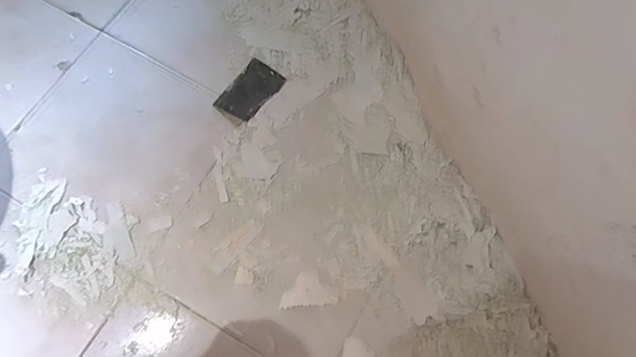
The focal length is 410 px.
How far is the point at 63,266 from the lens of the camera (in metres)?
0.578

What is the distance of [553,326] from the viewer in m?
0.543

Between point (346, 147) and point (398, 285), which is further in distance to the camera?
point (346, 147)

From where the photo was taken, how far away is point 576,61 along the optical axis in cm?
36.2

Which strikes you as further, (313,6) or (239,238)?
(313,6)

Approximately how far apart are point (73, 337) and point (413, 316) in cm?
46.5

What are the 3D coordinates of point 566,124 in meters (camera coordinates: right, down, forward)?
(0.243, -0.053, 0.400)

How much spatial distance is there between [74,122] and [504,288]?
27.38 inches

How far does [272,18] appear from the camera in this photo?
0.706m

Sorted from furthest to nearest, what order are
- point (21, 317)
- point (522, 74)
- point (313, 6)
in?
1. point (313, 6)
2. point (21, 317)
3. point (522, 74)

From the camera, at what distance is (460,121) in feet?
1.926

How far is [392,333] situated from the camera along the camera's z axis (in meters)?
0.562

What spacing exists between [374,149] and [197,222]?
293 millimetres

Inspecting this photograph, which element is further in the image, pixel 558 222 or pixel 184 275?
pixel 184 275

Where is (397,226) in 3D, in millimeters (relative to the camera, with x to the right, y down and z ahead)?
(118, 71, 606)

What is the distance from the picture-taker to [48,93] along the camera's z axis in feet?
2.144

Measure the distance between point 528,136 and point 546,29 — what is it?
4.88 inches

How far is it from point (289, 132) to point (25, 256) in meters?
0.420

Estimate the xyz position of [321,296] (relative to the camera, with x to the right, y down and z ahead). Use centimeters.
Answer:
(0.5, 16.7, 57.5)

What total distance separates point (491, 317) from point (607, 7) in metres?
0.410

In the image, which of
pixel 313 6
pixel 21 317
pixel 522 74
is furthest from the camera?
pixel 313 6

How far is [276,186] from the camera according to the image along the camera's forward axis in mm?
626

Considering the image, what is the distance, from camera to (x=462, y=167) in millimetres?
612
